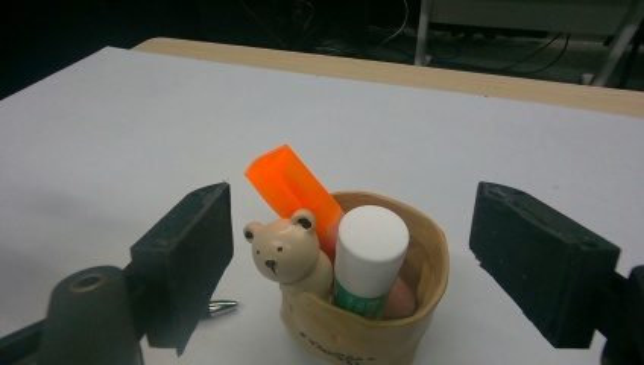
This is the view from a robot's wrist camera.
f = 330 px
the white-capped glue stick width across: 2.4 cm
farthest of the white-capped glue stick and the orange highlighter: the orange highlighter
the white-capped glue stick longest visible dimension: 4.4 cm
